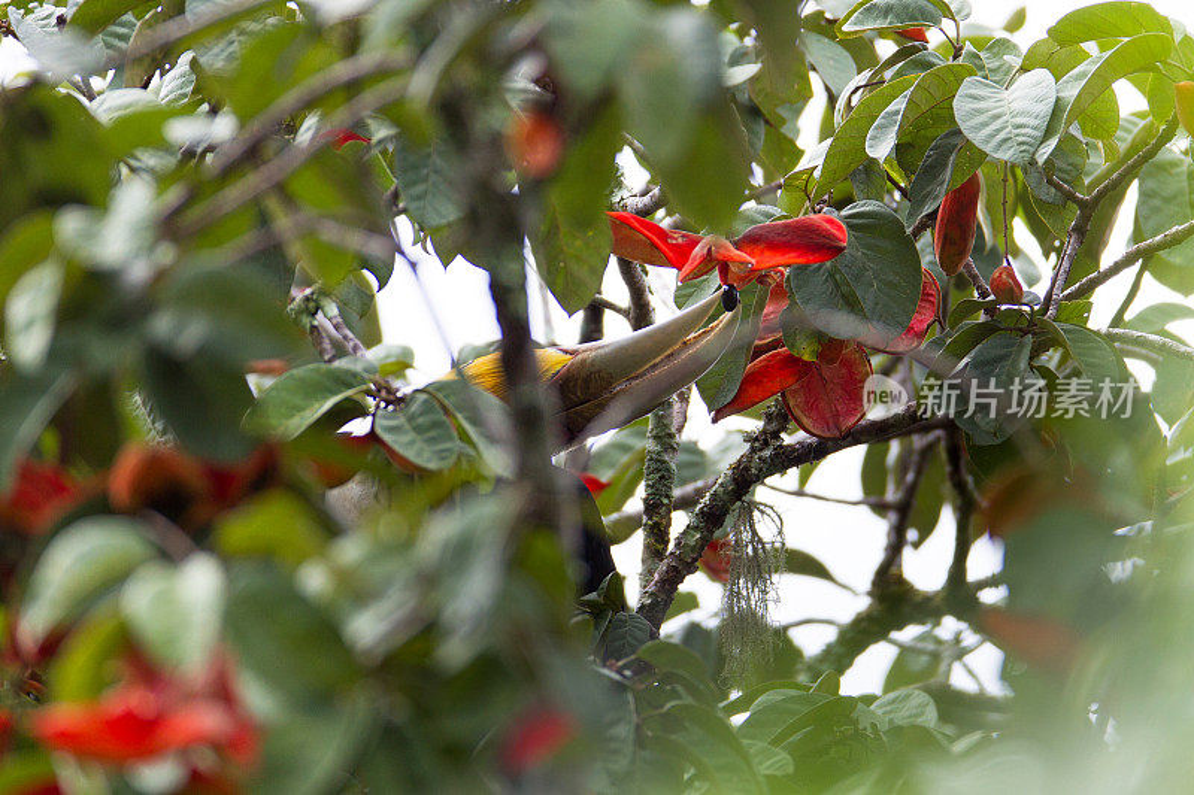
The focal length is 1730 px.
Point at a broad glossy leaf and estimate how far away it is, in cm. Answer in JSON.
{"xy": [863, 279], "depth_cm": 106.6}
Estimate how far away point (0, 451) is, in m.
0.639
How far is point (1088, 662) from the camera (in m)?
0.691
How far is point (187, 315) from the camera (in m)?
0.629
